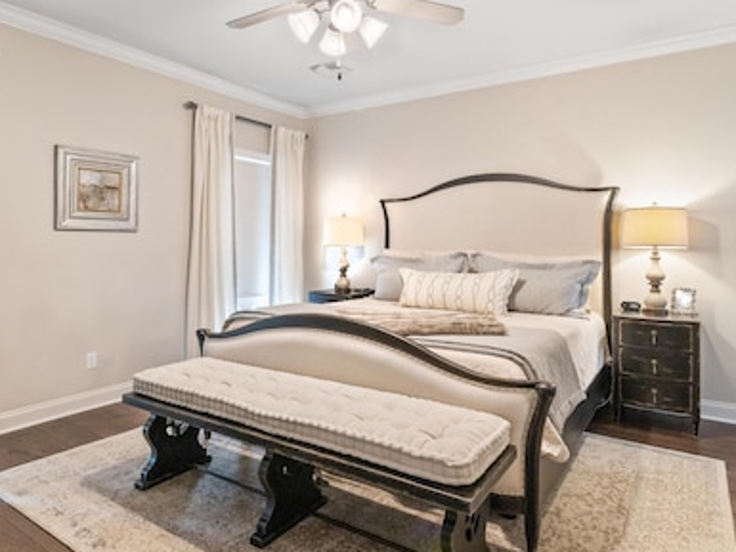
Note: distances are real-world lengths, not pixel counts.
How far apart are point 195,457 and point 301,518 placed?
0.83 meters

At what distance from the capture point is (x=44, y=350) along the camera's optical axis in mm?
3504

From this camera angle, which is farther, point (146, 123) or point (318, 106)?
point (318, 106)

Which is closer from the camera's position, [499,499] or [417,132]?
[499,499]

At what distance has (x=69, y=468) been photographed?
2743 mm

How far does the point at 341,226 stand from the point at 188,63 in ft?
6.33

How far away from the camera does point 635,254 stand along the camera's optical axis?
12.2ft

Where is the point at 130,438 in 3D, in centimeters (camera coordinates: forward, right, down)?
(316, -146, 99)

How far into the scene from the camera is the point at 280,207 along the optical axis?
16.7 ft

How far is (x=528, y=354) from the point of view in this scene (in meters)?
2.23

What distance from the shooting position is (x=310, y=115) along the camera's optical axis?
17.9 ft

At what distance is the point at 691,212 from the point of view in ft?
11.5

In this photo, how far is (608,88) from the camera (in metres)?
3.76

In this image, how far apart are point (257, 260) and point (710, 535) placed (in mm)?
4196

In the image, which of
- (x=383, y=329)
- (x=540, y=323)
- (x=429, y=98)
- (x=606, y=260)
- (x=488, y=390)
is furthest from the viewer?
(x=429, y=98)

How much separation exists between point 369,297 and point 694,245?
260 centimetres

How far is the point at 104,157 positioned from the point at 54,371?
1.57m

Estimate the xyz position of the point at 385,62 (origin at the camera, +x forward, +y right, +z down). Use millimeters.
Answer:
(4024, 146, -1768)

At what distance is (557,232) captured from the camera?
4.00 m

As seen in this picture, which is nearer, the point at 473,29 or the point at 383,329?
the point at 383,329

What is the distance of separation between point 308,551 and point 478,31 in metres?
3.27

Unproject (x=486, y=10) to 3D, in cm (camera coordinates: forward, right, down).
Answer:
(308, 76, -169)

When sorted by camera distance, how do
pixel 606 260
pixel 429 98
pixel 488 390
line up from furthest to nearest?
pixel 429 98
pixel 606 260
pixel 488 390
